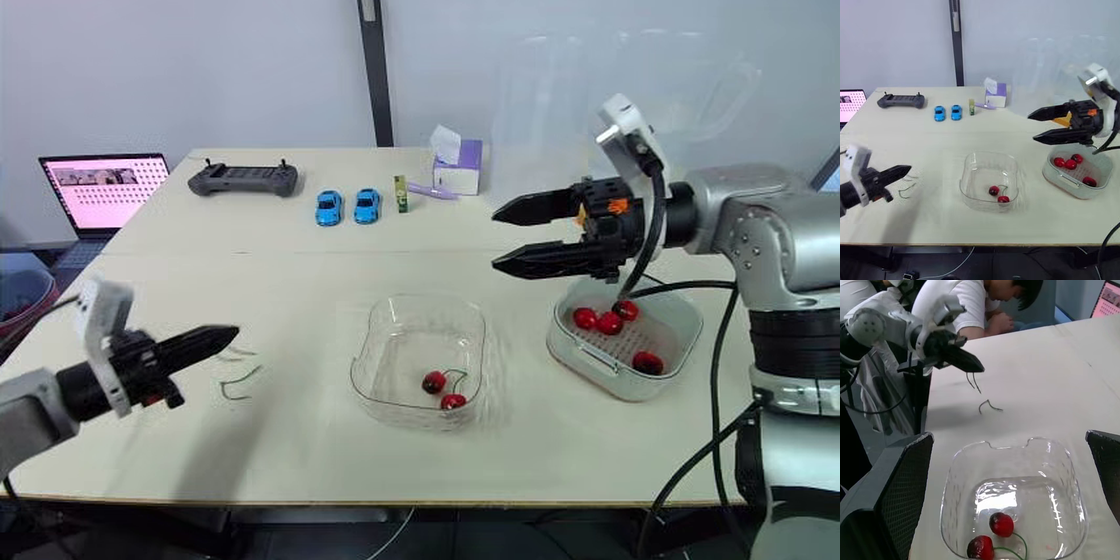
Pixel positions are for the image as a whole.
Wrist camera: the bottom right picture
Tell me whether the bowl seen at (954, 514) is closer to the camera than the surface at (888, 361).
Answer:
Yes
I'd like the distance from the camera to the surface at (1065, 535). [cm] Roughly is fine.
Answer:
Around 27 centimetres.
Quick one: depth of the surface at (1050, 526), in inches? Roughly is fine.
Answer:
The camera is 11 inches from the surface at (1050, 526).
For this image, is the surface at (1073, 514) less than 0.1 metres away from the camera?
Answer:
No
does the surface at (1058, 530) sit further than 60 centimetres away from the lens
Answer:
No
